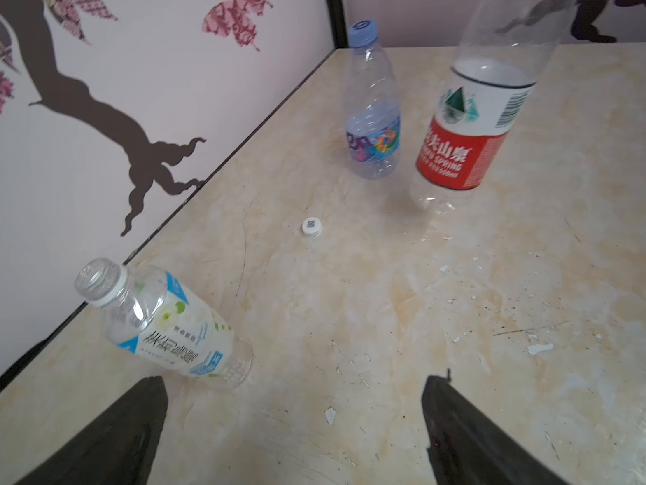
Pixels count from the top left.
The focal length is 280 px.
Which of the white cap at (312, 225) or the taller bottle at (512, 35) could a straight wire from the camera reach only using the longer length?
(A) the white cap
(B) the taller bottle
(A) the white cap
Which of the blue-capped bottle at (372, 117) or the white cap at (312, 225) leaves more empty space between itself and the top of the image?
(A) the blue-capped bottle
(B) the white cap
(B) the white cap
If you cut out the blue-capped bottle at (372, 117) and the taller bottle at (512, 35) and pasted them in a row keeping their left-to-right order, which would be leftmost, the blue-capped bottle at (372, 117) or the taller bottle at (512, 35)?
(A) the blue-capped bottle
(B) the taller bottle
(A) the blue-capped bottle
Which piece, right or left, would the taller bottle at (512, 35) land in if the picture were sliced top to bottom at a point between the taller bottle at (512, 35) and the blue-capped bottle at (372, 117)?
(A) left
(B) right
(B) right
